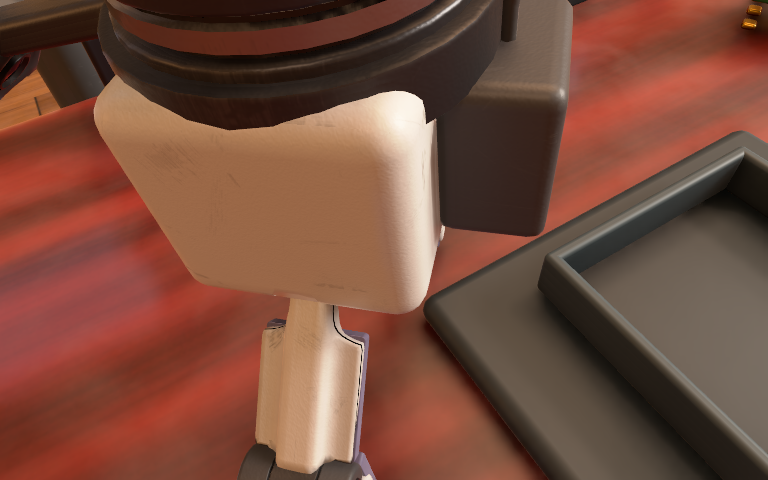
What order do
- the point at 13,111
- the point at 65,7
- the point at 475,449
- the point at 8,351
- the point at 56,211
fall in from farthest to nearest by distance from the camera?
the point at 13,111 > the point at 56,211 > the point at 8,351 > the point at 475,449 > the point at 65,7

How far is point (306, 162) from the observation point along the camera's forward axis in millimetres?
79

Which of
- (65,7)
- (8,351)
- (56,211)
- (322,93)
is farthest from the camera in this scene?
(56,211)

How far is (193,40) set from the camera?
73 mm

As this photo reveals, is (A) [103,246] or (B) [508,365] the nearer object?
(B) [508,365]

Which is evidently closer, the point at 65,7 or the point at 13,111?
the point at 65,7

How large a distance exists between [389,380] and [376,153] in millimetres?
138

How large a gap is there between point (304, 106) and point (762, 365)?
181 mm

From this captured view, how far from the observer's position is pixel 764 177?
0.698ft

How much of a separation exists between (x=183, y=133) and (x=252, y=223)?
2.0 cm

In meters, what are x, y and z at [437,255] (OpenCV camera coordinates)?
(0.022, 0.007, 0.233)

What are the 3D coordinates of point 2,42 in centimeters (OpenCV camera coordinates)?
(-8.3, -4.3, 12.1)

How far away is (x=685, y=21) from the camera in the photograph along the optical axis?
337 millimetres

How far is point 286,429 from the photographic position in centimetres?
12.2

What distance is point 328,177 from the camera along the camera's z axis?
81 millimetres

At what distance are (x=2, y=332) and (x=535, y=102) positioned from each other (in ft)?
0.750

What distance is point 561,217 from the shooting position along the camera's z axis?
0.796ft

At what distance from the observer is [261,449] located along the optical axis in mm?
129

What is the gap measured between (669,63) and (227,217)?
0.301 metres

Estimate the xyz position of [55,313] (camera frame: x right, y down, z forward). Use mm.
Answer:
(-133, 30, 225)

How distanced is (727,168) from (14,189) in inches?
12.68

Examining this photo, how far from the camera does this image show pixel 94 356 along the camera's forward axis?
0.211m

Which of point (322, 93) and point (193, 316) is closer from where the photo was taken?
point (322, 93)
